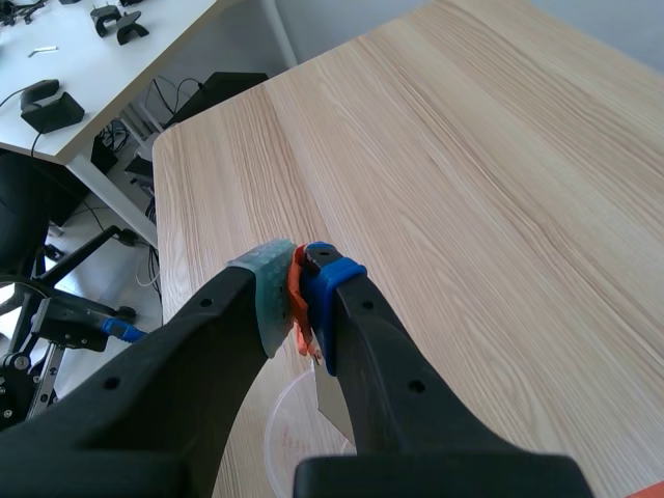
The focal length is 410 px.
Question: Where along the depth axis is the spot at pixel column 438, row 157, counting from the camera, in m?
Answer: 0.457 meters

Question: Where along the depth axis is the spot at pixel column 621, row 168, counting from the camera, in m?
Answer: 0.381 meters

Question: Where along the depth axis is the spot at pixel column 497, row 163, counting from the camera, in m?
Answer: 0.428 meters

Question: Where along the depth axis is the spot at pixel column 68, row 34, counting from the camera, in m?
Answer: 1.049 meters

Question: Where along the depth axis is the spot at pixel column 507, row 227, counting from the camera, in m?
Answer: 0.383 meters

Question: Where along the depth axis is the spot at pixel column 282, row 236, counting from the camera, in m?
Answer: 0.460 meters

